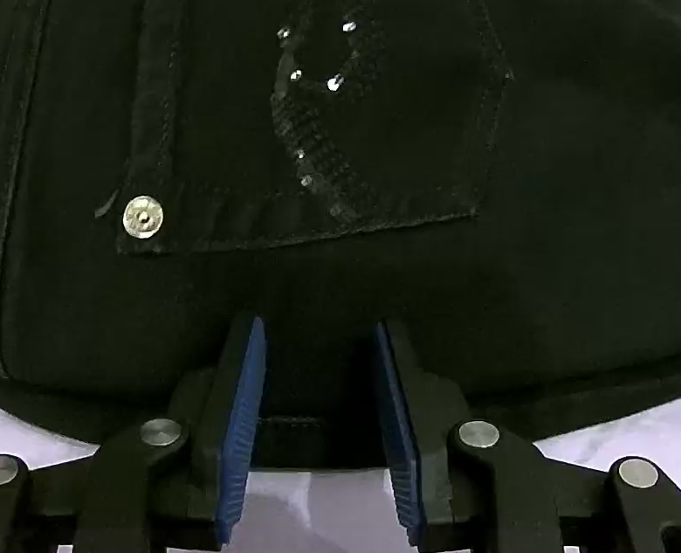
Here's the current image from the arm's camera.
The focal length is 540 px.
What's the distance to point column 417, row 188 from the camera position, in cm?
Around 14.3 cm.

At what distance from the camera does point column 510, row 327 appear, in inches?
Point column 510, row 327 sits about 5.5 in away.

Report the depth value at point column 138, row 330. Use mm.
I'd estimate 117 mm.

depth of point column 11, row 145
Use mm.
It's roughly 111 mm from the lens.

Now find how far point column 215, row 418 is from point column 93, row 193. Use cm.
I'd say 6.7 cm.

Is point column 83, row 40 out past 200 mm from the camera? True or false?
false

